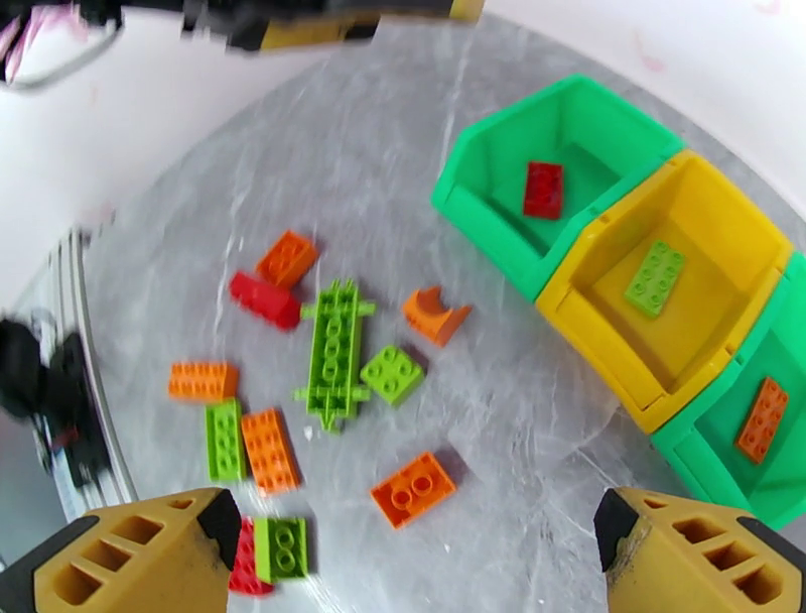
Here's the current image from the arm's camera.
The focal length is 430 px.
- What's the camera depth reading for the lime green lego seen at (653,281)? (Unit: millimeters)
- Somewhere near 286 millimeters.
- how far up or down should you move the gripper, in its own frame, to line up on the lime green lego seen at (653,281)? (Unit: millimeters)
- Move 28 millimeters down.
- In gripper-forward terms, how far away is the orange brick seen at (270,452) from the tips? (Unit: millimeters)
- The orange brick seen at (270,452): 150 millimeters.
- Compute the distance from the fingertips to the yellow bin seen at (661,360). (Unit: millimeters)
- It measures 257 millimeters.
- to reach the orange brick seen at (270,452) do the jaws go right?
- No
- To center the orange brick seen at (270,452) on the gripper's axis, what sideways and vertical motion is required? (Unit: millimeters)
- Move 108 millimeters left and 141 millimeters down.
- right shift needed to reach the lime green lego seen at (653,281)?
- Yes
